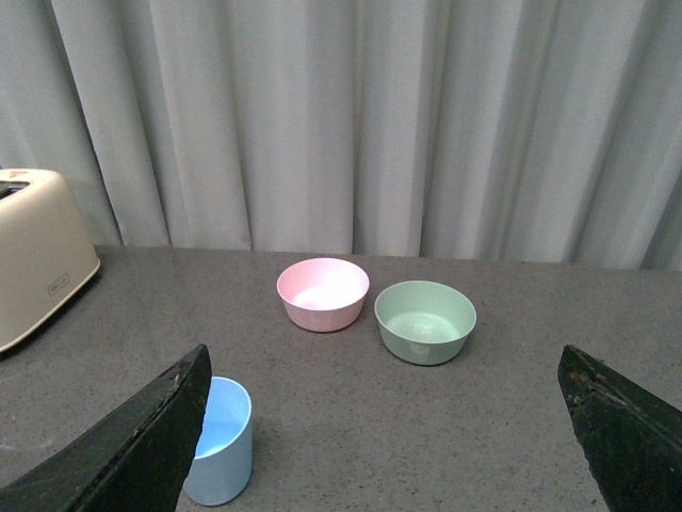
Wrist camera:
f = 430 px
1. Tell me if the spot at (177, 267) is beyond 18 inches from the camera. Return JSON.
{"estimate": true}
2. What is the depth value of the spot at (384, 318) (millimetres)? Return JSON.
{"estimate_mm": 528}
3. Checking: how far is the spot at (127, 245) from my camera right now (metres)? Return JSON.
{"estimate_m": 0.737}
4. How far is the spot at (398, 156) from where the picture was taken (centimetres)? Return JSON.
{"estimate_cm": 62.6}
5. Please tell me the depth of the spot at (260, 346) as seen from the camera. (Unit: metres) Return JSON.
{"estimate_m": 0.514}
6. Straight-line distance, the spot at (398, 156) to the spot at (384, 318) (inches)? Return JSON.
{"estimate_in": 9.8}
